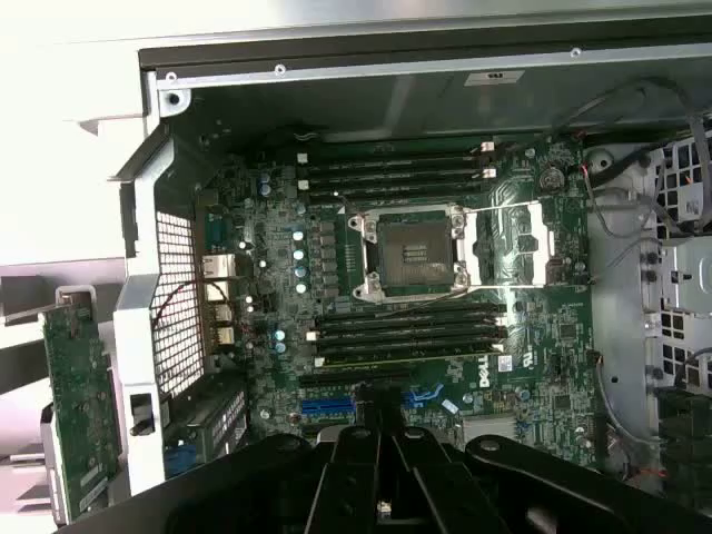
I'm trying to figure out how much farther back the surface at (609, 278) is than the surface at (708, 336). Any idea? Answer: 5.4 cm
How far from the camera would you say the motherboard at pixel (444, 333) is? Answer: 35.0 cm
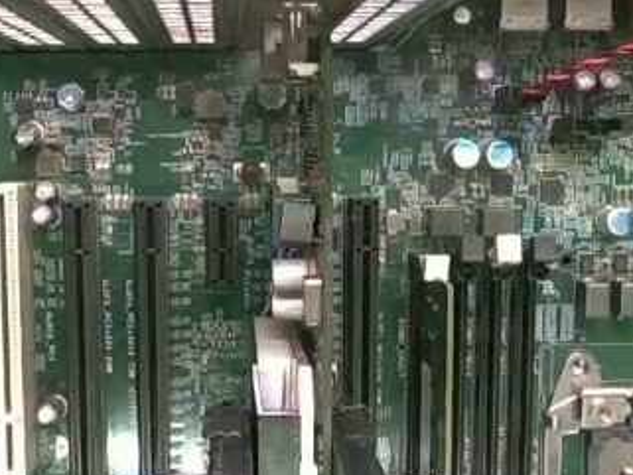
How far from the camera would you say the green motherboard at pixel (198, 166) is? Answer: 22.4 cm
